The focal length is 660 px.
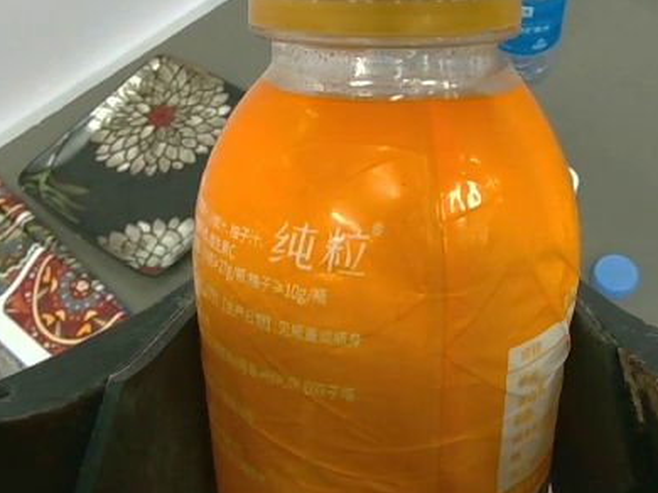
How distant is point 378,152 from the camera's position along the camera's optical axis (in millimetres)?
84

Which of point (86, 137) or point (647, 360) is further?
point (86, 137)

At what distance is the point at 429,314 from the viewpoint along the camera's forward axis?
83mm

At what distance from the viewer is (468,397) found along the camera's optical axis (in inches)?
2.95

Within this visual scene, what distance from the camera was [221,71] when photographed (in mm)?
680

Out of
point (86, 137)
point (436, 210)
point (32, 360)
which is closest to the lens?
point (436, 210)

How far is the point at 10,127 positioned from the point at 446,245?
2.301ft

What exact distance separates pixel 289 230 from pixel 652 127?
1.881 feet

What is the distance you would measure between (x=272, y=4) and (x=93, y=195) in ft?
1.82

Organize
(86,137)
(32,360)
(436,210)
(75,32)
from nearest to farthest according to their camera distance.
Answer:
(436,210) < (32,360) < (86,137) < (75,32)

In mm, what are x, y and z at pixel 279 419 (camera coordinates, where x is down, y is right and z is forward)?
(17, -5, 66)

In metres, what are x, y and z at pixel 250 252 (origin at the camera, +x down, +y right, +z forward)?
(0.001, -0.010, 0.089)

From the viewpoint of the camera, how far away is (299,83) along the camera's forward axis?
9.1 centimetres

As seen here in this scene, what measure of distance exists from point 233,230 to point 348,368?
24 millimetres

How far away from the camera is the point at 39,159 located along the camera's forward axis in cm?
62.8

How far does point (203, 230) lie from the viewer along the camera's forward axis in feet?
0.32

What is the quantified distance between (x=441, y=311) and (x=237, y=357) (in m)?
0.03

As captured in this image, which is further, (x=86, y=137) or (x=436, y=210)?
(x=86, y=137)

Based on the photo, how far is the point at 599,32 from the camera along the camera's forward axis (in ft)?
2.07

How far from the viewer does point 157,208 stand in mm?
588

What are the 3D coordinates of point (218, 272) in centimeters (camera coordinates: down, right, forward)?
(0.3, -1.5, 9.4)

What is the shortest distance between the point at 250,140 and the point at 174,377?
1.37 inches

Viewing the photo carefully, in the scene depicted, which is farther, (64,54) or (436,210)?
(64,54)
